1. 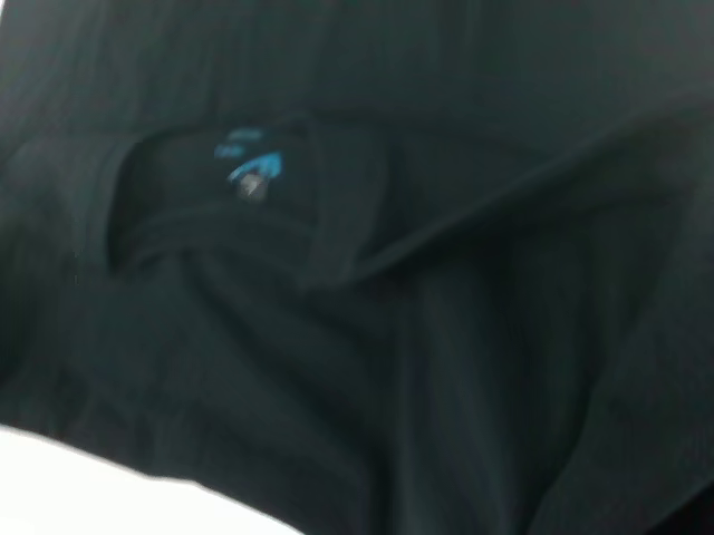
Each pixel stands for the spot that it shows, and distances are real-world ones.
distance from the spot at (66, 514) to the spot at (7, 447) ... 6.7 centimeters.
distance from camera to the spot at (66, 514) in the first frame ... 35.3 centimeters.
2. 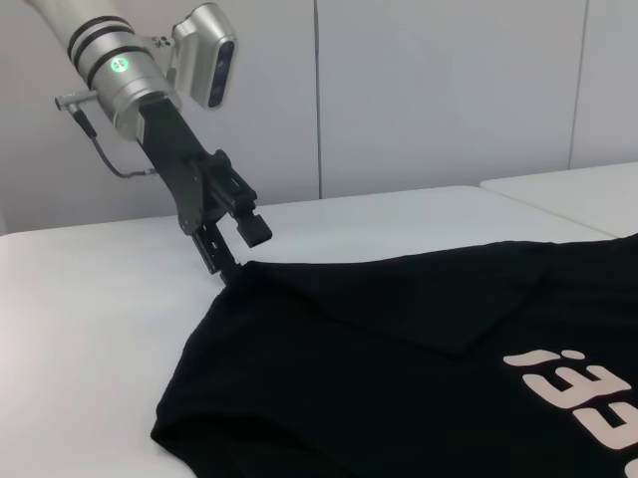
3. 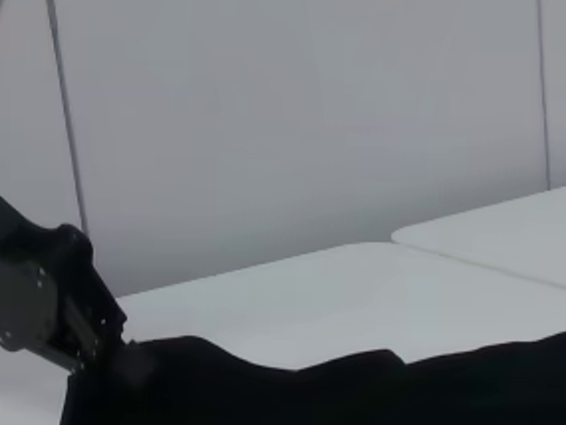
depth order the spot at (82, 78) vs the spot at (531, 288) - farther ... The spot at (82, 78).
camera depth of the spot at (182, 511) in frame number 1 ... 31.2 centimeters.
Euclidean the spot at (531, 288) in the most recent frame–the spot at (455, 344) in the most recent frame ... 10.3 centimeters.
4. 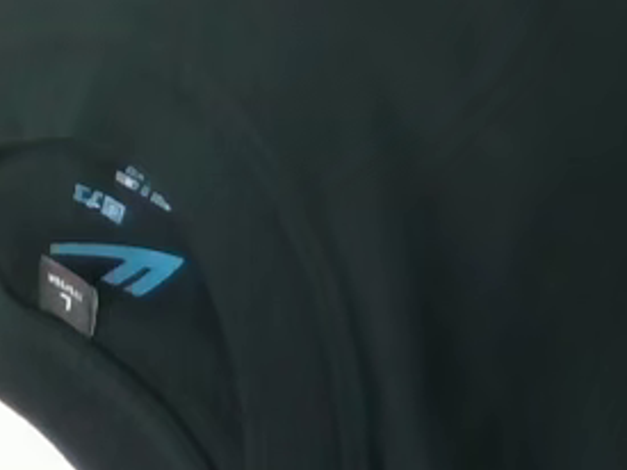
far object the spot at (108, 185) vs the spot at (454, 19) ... The spot at (108, 185).
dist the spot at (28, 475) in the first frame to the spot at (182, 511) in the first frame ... 12.0 centimeters.
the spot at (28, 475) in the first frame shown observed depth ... 37.6 centimeters.
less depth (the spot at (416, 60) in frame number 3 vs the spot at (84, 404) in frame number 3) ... The spot at (84, 404) in frame number 3.
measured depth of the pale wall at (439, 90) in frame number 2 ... 84.3 centimeters.
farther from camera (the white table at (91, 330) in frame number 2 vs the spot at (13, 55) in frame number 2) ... The spot at (13, 55) in frame number 2.
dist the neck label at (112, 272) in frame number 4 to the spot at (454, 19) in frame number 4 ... 9.9 centimeters.
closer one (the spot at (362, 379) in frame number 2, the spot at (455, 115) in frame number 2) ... The spot at (362, 379) in frame number 2.
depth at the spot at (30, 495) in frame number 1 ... 37.2 centimeters.
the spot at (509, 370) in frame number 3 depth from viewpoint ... 57.8 centimeters.
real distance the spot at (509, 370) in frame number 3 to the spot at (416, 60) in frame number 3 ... 41.1 centimeters.
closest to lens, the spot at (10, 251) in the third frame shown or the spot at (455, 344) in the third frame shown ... The spot at (10, 251) in the third frame shown.
